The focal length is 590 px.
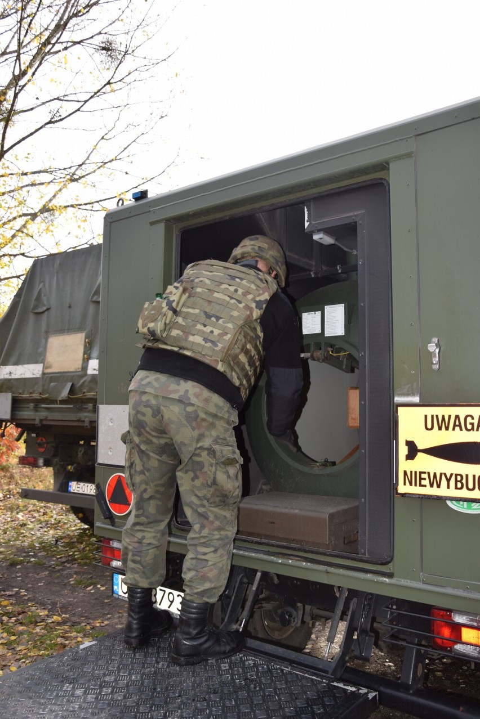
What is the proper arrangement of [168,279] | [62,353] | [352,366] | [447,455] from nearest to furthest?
[447,455] < [168,279] < [352,366] < [62,353]

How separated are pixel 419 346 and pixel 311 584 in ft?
3.94

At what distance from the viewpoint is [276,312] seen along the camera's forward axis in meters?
2.80

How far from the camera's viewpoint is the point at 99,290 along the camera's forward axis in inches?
214

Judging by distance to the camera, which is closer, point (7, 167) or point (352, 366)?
point (352, 366)

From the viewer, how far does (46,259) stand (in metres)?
5.89

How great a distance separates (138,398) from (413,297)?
1.23 m

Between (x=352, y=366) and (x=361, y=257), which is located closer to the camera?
(x=361, y=257)

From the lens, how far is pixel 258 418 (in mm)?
3615

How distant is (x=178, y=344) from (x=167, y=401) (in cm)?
26

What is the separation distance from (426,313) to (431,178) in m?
0.51

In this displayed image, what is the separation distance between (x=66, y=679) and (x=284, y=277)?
2.09 m

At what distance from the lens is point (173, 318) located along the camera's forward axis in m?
2.61

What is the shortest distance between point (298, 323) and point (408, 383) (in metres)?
1.57

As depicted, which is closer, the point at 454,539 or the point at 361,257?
the point at 454,539

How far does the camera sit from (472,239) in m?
2.08

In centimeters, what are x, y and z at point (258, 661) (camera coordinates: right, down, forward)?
(8, 127, 248)

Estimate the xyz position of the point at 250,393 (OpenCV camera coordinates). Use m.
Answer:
(0.07, 0.21, 3.67)

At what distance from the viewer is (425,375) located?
7.11ft

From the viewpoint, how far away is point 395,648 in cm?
353

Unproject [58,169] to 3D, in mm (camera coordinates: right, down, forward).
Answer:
(-3097, -3241, 10078)

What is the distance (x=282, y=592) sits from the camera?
8.97 ft

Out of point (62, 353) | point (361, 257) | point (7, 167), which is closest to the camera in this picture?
point (361, 257)
